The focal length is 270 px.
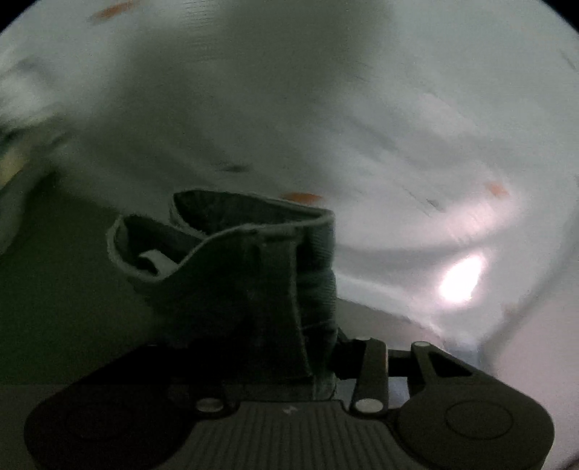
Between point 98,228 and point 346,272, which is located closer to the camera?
point 98,228

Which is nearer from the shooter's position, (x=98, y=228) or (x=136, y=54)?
(x=136, y=54)

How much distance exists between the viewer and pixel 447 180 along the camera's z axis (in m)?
0.467

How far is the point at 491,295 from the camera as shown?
0.686m

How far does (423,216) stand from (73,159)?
0.716 m

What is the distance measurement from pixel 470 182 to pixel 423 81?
24.7 cm

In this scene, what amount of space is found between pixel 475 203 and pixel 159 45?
69.1 centimetres

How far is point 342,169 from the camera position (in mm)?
440

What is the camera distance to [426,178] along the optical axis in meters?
0.462

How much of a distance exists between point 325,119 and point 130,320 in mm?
406

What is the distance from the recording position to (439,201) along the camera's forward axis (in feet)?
1.619

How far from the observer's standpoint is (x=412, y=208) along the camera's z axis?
49.7cm

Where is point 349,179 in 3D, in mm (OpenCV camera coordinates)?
(105, -138, 453)

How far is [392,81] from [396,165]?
157 millimetres

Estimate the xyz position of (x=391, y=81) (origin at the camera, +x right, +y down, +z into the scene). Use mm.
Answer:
(170, -293, 354)

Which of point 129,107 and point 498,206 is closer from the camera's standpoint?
point 129,107

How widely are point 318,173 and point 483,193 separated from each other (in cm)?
39.8

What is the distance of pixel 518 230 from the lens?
54.0cm

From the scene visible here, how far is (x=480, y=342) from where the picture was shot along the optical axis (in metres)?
0.827

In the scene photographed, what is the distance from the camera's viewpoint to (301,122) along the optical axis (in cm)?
38.6

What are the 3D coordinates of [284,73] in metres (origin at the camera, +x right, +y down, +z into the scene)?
(-0.007, -0.277, 0.336)
